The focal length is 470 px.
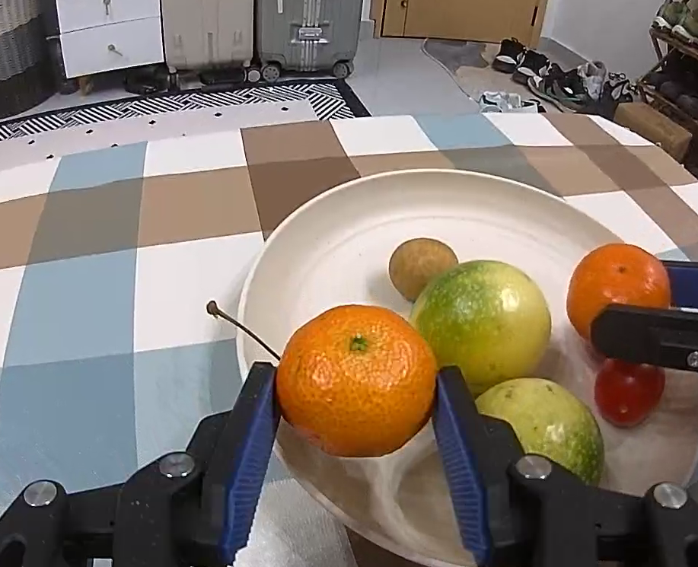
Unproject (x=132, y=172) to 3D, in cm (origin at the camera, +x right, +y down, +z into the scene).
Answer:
(-15.7, -7.8, 30.5)

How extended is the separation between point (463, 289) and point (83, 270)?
205 mm

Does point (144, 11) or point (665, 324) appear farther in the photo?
point (144, 11)

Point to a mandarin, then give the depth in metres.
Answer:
(358, 391), 0.103 metres

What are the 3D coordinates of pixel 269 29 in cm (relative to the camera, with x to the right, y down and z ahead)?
(-30.2, -94.2, 154.5)

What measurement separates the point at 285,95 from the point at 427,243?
1.54 metres

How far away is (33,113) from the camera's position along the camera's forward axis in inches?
57.66

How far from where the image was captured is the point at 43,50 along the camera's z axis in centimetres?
142.6

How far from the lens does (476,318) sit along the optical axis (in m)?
0.17

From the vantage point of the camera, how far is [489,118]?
0.41m

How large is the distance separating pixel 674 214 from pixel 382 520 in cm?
35.6

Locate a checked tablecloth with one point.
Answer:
[11,311]

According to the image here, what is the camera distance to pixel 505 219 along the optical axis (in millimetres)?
277

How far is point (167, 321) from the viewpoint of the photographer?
22.0 cm

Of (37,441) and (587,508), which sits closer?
(587,508)

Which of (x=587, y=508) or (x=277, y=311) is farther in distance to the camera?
(x=277, y=311)

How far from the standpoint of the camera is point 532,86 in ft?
6.13

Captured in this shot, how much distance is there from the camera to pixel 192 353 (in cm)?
20.9

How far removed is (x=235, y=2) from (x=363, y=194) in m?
1.60
